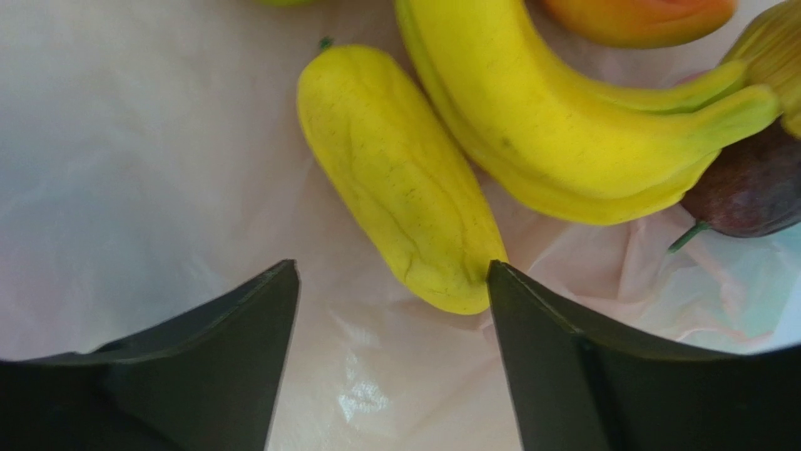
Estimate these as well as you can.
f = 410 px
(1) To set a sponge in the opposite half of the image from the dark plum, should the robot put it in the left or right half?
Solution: left
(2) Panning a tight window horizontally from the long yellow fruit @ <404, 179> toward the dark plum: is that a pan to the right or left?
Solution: right
